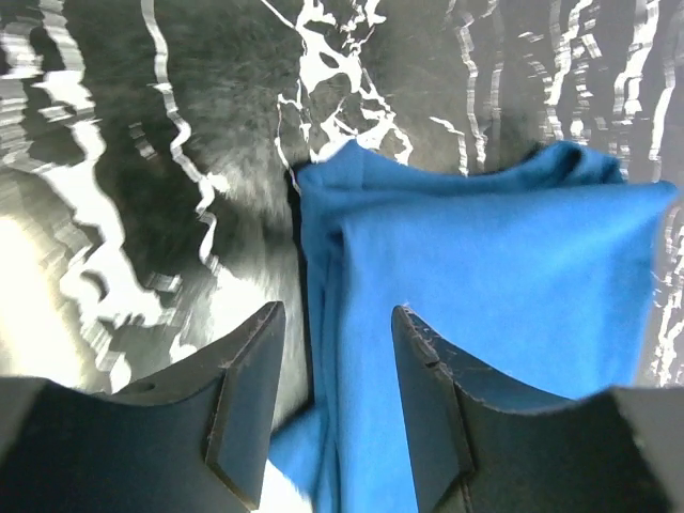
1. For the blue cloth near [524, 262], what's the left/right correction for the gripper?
Right: 9.6 cm.
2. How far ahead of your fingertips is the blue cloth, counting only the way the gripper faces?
5.9 cm.
